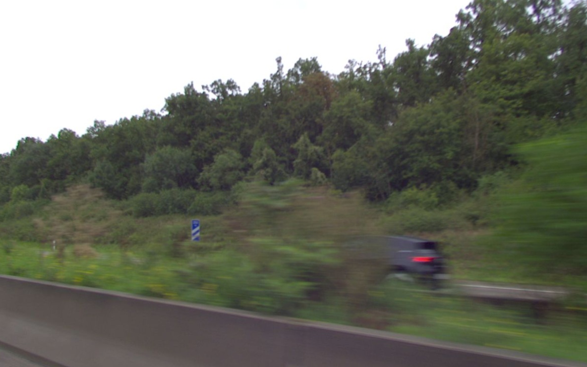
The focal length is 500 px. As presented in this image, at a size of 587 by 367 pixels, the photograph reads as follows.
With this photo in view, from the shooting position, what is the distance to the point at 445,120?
126 ft

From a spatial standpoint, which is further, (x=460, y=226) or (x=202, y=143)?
(x=202, y=143)

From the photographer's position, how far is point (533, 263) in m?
3.89

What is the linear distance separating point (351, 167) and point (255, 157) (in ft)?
43.7

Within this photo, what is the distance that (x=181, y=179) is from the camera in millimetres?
62111

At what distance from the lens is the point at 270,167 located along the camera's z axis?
5059 cm

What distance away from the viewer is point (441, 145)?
3787 centimetres

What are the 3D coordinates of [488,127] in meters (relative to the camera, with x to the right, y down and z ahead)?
(14.60, -4.01, 38.36)

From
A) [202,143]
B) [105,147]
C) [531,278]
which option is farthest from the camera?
[105,147]

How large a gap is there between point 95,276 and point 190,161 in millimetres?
54664

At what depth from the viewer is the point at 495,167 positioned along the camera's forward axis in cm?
3767

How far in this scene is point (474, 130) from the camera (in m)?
42.6

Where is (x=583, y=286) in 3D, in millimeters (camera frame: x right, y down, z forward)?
(2074, 716, 3612)

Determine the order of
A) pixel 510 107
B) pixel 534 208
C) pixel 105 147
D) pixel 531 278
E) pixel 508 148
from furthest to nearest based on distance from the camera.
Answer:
pixel 105 147 > pixel 510 107 > pixel 508 148 > pixel 534 208 > pixel 531 278

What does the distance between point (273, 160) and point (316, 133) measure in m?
6.08

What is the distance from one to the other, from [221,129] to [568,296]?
6253 cm

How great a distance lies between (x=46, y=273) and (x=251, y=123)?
56972 mm

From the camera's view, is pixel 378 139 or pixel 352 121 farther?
pixel 352 121

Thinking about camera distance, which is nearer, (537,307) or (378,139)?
(537,307)

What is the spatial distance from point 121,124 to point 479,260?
7485cm

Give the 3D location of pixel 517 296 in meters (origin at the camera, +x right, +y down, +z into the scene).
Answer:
(1.61, 0.79, 3.62)

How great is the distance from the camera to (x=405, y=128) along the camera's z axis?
42.1m

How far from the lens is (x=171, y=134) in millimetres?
70442
